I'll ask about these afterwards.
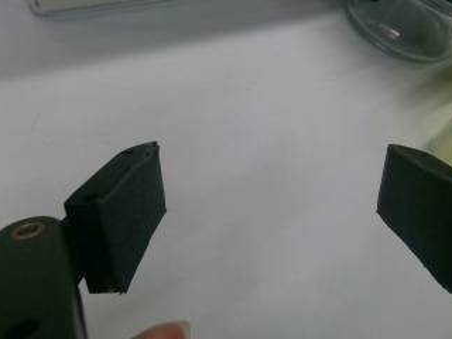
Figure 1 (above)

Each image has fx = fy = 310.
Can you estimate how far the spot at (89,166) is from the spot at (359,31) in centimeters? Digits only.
24.8
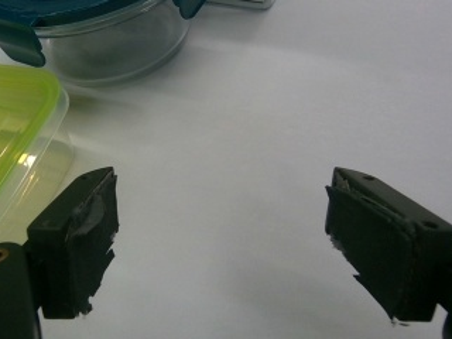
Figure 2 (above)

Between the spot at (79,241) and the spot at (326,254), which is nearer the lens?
spot at (79,241)
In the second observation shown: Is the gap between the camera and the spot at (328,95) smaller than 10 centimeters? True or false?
False
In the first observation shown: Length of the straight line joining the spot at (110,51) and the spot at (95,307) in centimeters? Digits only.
15.3
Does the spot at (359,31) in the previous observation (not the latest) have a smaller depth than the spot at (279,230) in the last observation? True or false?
False
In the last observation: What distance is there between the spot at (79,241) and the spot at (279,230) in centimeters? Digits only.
11.2
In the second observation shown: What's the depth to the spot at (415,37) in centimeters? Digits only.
22.8
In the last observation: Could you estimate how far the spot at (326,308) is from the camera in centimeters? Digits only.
14.2
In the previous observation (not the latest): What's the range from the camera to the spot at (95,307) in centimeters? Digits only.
13.7
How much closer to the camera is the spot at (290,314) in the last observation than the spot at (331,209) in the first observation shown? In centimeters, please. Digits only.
3.7
